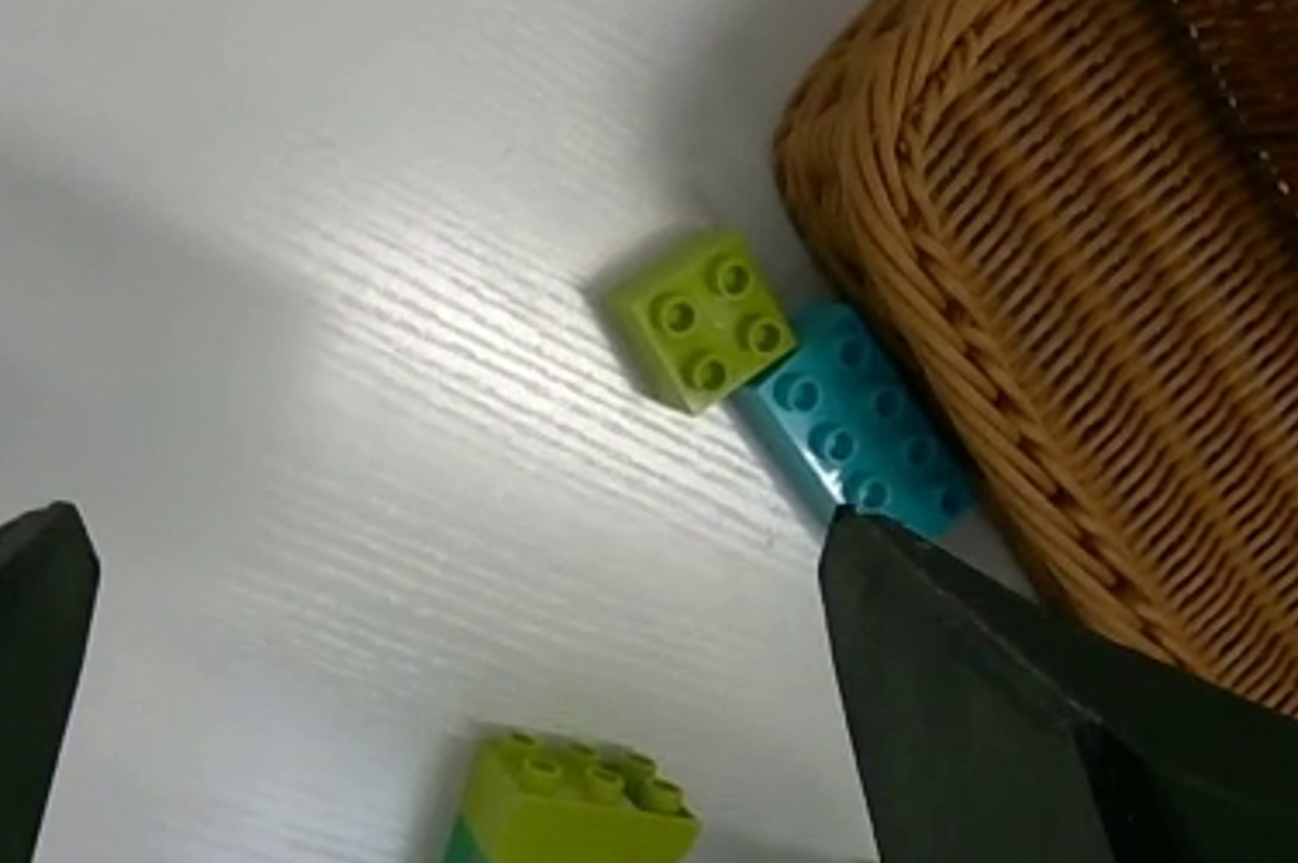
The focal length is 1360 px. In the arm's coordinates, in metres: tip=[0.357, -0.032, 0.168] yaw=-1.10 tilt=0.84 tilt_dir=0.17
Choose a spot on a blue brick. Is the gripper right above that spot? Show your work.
Blue brick: at (833, 412)
Going straight down, the gripper lands at: (250, 399)
Error right in the image ~ 0.136 m
Error up in the image ~ -0.006 m
Image right, in the arm's axes = (cos(yaw), sin(yaw)) = (cos(-1.10), sin(-1.10)) = (0.454, -0.891)
Image up, in the arm's axes = (-sin(yaw), cos(yaw)) = (0.891, 0.454)
Move = error right * image right + error up * image up = 0.136 * (0.454, -0.891) + (-0.006) * (0.891, 0.454) = (0.056, -0.124) m
Target = tip + move = (0.357, -0.032) + (0.056, -0.124) = (0.413, -0.156) m
Length of the move = sqrt(0.056**2 + (-0.124)**2) = 0.136 m
Lined up (within 0.02 m)? 0.136 >= 0.02, so no
